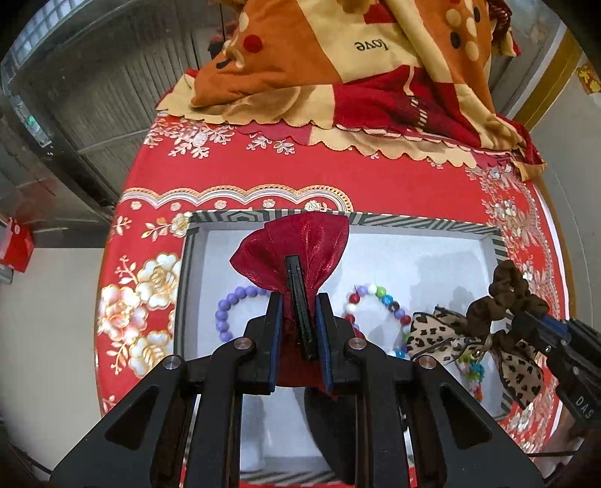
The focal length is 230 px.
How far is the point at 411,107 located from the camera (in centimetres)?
26.4

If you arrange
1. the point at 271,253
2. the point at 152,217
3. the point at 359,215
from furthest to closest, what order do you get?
the point at 152,217
the point at 359,215
the point at 271,253

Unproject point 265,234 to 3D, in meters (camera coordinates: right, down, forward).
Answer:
(-0.017, -0.006, 0.120)

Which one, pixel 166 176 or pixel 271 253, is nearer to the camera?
pixel 271 253

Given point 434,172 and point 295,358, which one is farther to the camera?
point 434,172

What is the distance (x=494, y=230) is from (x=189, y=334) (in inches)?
13.05

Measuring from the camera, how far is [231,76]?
265 mm

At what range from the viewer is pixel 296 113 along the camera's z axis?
25.9 cm

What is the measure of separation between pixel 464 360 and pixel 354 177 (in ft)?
0.765

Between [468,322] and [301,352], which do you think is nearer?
[301,352]

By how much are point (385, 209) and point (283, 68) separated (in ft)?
0.762

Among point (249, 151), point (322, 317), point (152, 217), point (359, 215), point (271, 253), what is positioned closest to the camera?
point (322, 317)

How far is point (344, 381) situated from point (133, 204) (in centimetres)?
26.1

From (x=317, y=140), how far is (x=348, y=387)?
0.258 metres

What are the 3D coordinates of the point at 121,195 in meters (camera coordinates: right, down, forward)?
(-0.203, -0.058, 0.207)

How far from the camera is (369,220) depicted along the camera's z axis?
193 mm

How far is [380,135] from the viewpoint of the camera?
26.7 centimetres

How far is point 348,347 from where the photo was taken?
0.249 ft

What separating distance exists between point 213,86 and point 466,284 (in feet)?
1.356

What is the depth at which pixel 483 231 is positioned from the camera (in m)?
0.201

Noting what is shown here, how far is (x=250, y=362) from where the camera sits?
72 millimetres

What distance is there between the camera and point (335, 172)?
0.807 ft

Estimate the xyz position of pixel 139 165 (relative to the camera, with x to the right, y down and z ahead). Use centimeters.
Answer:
(-19.6, -9.9, 22.6)
